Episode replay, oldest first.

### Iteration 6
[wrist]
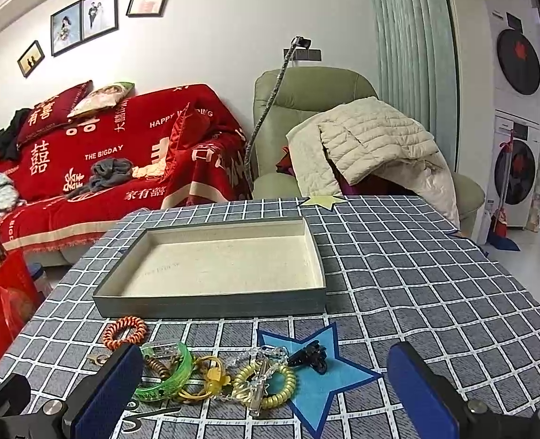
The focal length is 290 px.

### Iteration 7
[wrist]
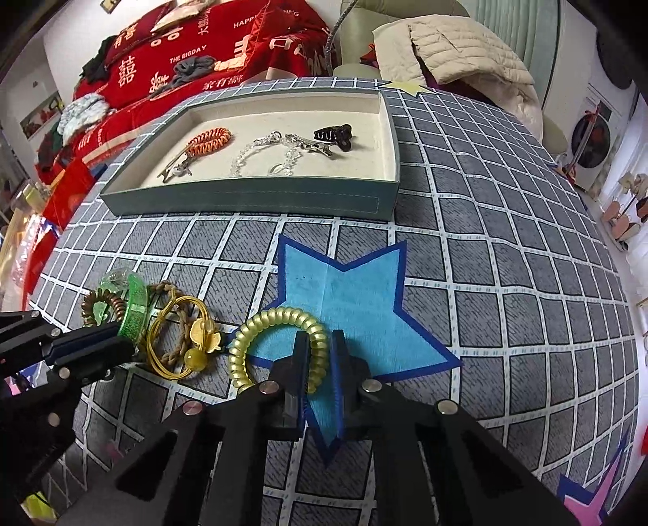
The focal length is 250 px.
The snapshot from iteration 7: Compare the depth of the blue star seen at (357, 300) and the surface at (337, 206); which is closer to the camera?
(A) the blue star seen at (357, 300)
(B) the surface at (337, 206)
(A)

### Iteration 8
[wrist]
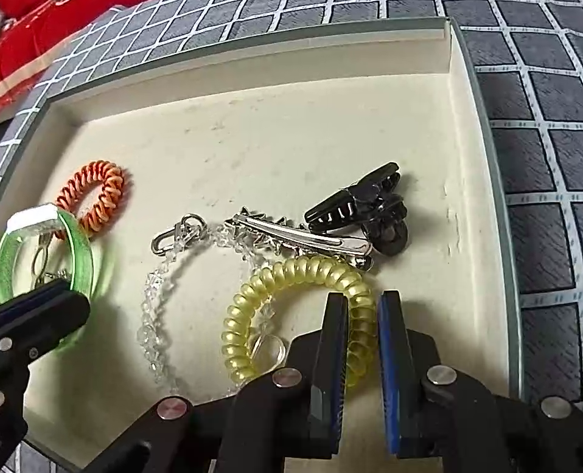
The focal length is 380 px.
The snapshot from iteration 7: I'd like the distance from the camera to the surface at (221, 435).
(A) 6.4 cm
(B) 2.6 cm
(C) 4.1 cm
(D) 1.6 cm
(A)
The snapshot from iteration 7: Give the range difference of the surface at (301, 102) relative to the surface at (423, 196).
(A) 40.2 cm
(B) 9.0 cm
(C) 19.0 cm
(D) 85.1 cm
(B)
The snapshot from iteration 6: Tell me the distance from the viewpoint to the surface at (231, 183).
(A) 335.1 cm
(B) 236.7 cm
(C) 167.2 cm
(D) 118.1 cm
(D)
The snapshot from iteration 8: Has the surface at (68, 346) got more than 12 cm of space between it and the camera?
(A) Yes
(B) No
(A)
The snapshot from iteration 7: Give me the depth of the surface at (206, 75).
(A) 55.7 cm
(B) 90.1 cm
(B)
